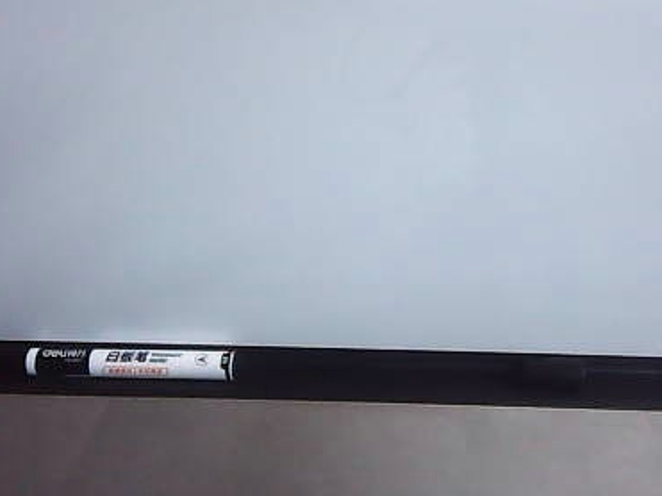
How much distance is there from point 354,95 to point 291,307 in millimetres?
124

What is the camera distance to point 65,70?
37.6 cm

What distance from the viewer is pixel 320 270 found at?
16.49 inches

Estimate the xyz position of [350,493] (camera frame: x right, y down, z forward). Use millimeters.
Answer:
(31, 387, 1274)

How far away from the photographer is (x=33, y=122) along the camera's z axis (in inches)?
15.39

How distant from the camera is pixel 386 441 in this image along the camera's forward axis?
1.362m

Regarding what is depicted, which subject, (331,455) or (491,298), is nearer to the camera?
(491,298)

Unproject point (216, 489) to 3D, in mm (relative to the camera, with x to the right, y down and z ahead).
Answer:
(-180, 384, 1303)

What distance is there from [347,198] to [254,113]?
0.198 feet

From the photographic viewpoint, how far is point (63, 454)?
4.586 feet

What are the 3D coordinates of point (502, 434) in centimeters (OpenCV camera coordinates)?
(29.1, 31.7, 135.4)

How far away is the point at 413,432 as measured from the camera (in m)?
1.373

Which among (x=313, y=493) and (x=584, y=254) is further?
(x=313, y=493)

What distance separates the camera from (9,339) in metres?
0.457

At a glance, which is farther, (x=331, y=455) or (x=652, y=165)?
(x=331, y=455)

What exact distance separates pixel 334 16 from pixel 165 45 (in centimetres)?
7.6

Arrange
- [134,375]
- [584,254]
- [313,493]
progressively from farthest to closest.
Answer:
[313,493], [134,375], [584,254]

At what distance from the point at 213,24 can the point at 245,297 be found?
14.4 centimetres

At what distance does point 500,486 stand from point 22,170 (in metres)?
1.041

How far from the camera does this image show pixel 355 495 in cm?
126.9

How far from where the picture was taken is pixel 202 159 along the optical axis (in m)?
0.393

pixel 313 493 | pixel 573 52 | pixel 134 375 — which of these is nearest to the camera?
pixel 573 52

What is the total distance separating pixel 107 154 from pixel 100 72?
0.041 metres
